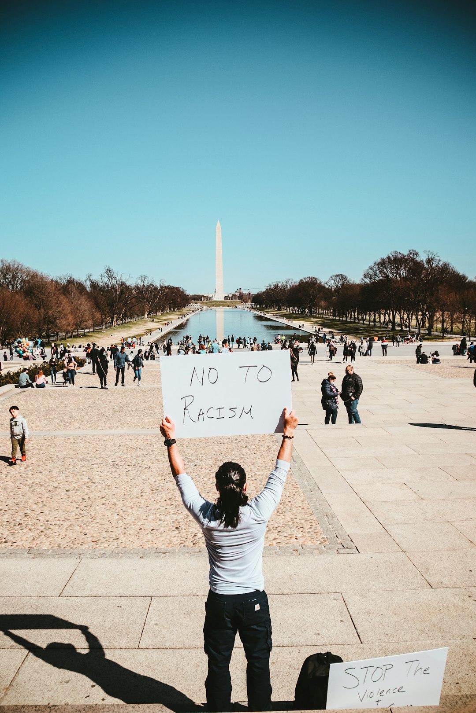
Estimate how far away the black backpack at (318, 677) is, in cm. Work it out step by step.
Opposite edges: (328, 651), (306, 709)
True span ≈ 38.0 cm
Apparent span = sqrt((328 - 306)^2 + (709 - 651)^2) = 62 px
Focal length ≈ 460 px
Depth = focal length * true span / apparent span = 460 * 38.0 / 62 = 281.9 cm
